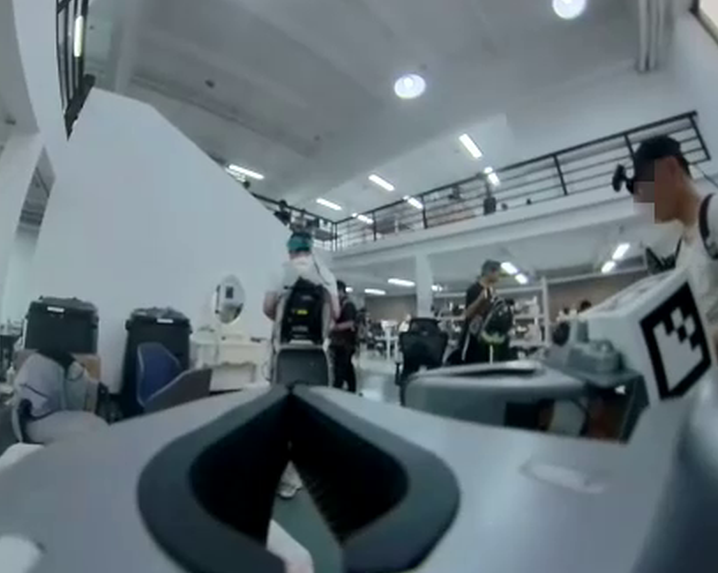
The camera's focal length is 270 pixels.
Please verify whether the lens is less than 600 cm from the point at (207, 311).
yes
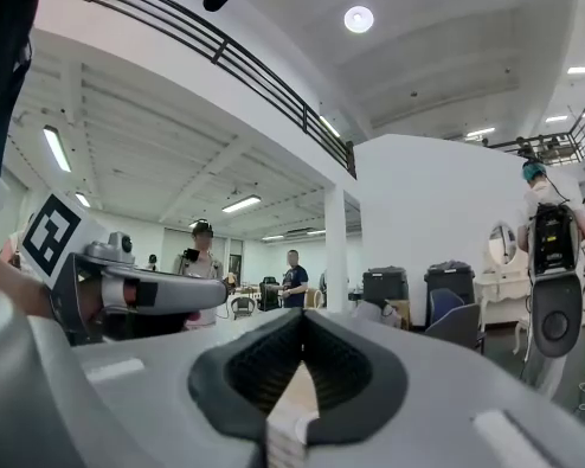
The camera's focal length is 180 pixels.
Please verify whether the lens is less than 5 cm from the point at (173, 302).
no
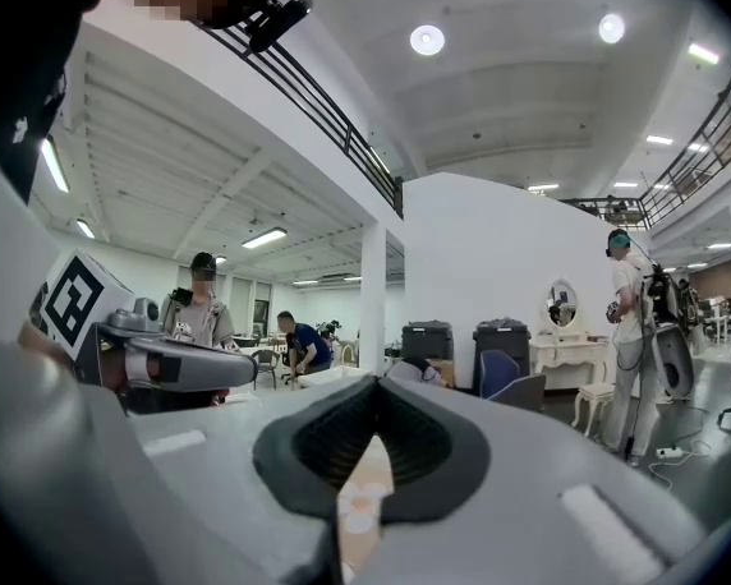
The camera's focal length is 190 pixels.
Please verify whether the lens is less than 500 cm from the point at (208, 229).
yes
